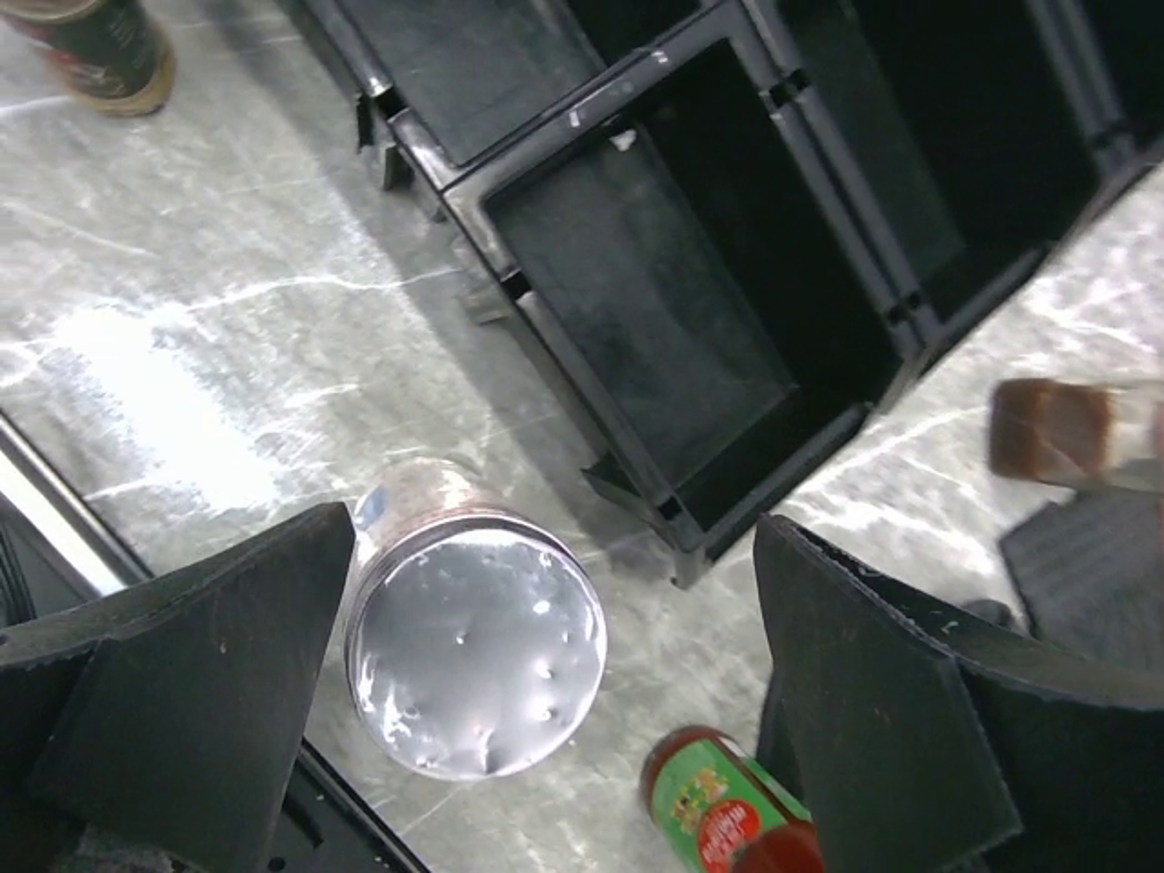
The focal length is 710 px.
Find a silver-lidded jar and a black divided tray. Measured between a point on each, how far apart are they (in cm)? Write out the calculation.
Silver-lidded jar: at (475, 641), depth ~ 15.0 cm
Black divided tray: at (746, 210), depth ~ 29.6 cm
Gap across the image ~ 16.6 cm
Depth gap = 29.6 - 15.0 = 14.6 cm
Distance = sqrt(gap across the image**2 + depth gap**2) = sqrt(16.6**2 + 14.6**2) = 22.1 cm
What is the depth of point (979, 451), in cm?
37.7
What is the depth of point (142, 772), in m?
0.080
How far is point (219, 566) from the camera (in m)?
0.105
